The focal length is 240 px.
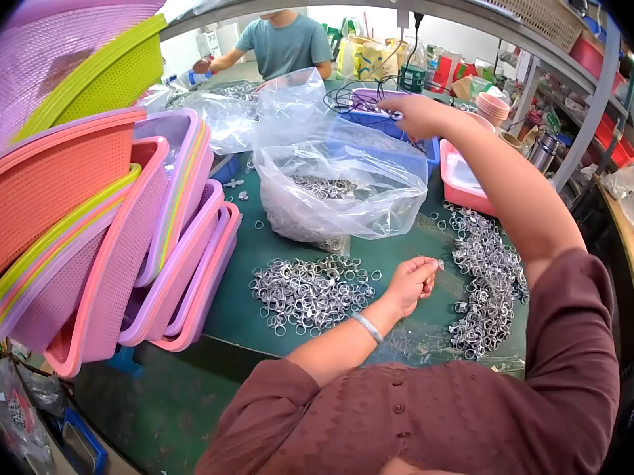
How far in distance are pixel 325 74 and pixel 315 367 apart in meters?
1.20

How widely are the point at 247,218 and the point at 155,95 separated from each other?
77.4 cm

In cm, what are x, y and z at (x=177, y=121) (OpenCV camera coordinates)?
(-20.1, -16.9, 28.0)

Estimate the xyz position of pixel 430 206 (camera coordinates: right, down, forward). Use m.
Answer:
(0.273, -0.075, 0.539)

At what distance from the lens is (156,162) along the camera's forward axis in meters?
0.21

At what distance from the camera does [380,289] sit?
0.43 m

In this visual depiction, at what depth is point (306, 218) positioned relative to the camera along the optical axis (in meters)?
0.35

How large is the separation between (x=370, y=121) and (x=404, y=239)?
15.46 inches

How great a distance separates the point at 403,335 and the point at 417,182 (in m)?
0.27

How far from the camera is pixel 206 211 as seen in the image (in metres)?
0.33

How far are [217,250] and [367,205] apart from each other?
258mm

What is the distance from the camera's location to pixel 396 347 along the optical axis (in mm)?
373

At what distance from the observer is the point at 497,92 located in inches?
49.65

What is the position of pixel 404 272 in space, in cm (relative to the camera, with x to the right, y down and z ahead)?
(13.7, 5.5, 36.3)

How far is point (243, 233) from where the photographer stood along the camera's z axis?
0.53 meters

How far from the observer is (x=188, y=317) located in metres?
0.32

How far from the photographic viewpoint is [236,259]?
1.596 ft
